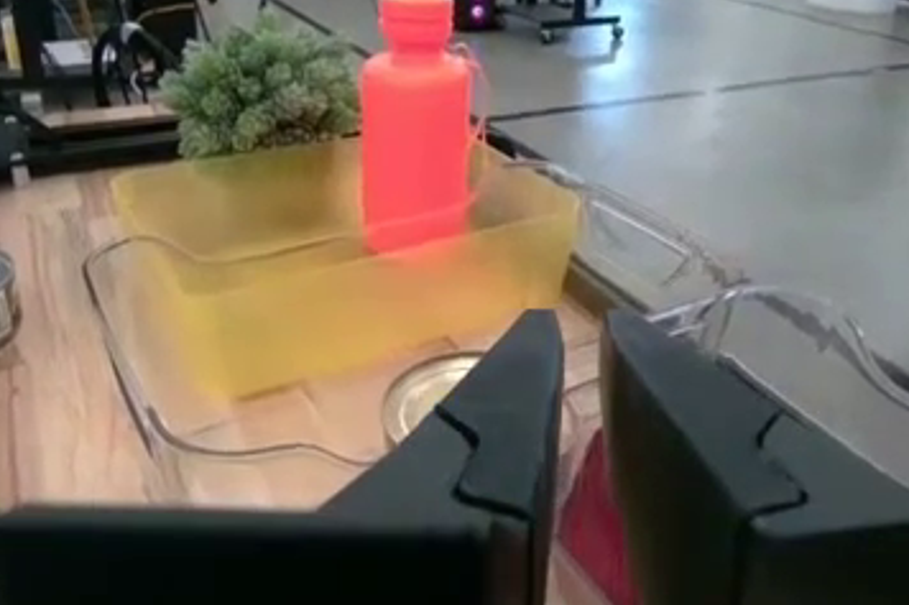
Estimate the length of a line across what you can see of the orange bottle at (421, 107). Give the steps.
Physical size ≈ 7.2 cm
Edges: (361, 109), (471, 106)
Apparent size = √((471 - 361)² + (109 - 106)²) = 110 px
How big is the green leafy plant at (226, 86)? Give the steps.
Physical size ≈ 13.1 cm
Edges: (161, 96), (349, 70)
Apparent size = √((349 - 161)² + (96 - 70)²) = 190 px
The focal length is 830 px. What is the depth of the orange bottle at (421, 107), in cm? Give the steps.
Depth = focal length · physical size / apparent size = 830 · 7.2 / 110 = 54.3 cm
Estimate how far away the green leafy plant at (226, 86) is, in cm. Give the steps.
Depth = focal length · physical size / apparent size = 830 · 13.1 / 190 = 57.2 cm
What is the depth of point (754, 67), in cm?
474.6
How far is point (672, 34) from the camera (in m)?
5.368
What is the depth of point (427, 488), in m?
0.061
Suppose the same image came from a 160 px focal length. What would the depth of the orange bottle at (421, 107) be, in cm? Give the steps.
Depth = focal length · physical size / apparent size = 160 · 7.2 / 110 = 10.5 cm
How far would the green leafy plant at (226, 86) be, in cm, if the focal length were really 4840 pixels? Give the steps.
Depth = focal length · physical size / apparent size = 4840 · 13.1 / 190 = 333.7 cm
